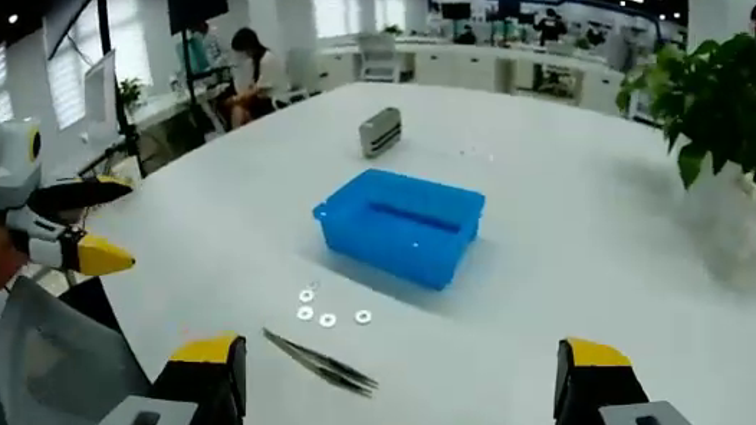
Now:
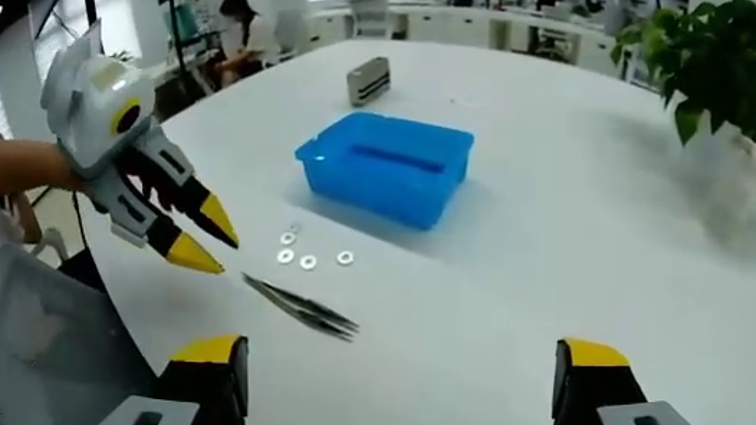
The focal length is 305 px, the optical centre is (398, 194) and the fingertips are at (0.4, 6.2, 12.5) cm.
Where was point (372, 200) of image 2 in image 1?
[388, 260]
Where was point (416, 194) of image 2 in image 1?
[430, 255]
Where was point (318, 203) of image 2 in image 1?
[335, 260]
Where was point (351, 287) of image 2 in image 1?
[369, 346]
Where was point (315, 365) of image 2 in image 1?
[336, 417]
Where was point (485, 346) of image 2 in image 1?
[495, 394]
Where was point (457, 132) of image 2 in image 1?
[469, 193]
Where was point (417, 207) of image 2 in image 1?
[431, 268]
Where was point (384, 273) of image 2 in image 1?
[400, 332]
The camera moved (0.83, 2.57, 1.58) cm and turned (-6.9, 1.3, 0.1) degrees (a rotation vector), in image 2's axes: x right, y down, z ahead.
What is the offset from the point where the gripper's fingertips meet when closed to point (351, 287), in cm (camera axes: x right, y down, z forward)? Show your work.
Same point in image 1: (369, 346)
Lens distortion: too large to triangulate
Depth ≈ 24.3 cm
Right of the camera ≈ -3.9 cm
Down from the camera ≈ 7.8 cm
Offset = (right, down, depth) − fingertips = (-3.9, 7.8, 24.3) − (0.4, 6.2, 12.5) = (-4.3, 1.6, 11.8) cm
Between the fingers? no
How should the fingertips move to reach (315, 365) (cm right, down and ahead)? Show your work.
Same point in image 1: (336, 417)
Lens distortion: noticeable, but triangulation still works here
Corrected for the turn = (336, 417) rotated by (6.9, -1.3, -0.1) degrees = (334, 366)
Parallax in x = 334 − 315 = 19 px
Pixels from centre = 334 − 398 = -64 px
Depth = (focal length × move right − pixels from centre × move ahead) ÷ parallax = (305 × 0.83 − (-64) × 1.58) ÷ 19 = (253.15 − (-101.12)) ÷ 19 = 354.27 ÷ 19 = 18.6 cm
Right of the camera ≈ -5.9 cm
Down from the camera ≈ 12.1 cm
Offset = (right, down, depth) − fingertips = (-5.9, 12.1, 18.6) − (0.4, 6.2, 12.5) = (-6.3, 5.9, 6.1) cm
Between the fingers? no
